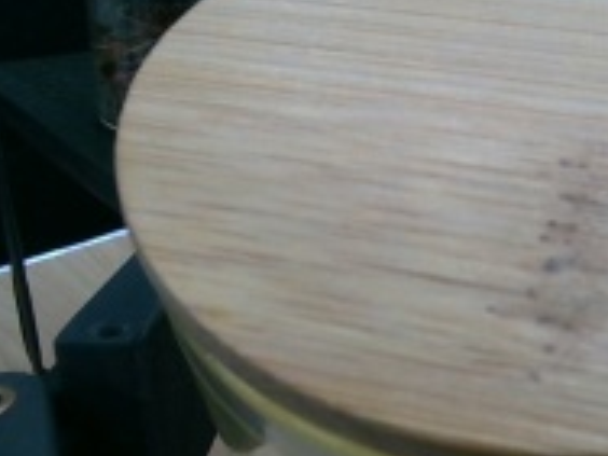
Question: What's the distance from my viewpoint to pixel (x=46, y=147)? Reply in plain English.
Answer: It's about 0.335 metres away.

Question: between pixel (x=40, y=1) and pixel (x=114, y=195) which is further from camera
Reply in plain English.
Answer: Pixel (x=40, y=1), it's more distant.

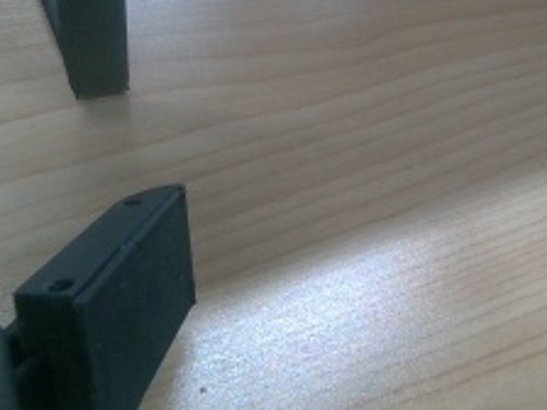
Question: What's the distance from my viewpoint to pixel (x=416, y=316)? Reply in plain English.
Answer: It's about 0.125 metres away.

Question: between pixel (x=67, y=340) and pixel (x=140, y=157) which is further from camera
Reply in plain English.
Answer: Pixel (x=140, y=157), it's more distant.

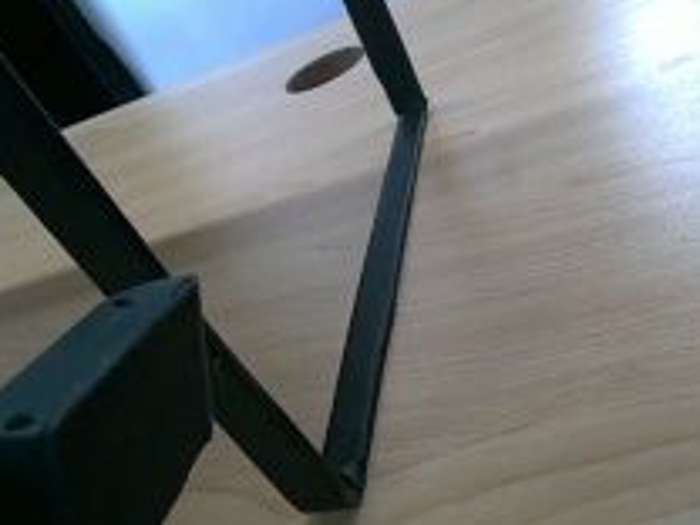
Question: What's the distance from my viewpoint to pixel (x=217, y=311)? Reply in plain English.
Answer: It's about 0.265 metres away.

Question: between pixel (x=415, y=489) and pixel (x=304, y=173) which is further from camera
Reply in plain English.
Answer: Pixel (x=304, y=173), it's more distant.

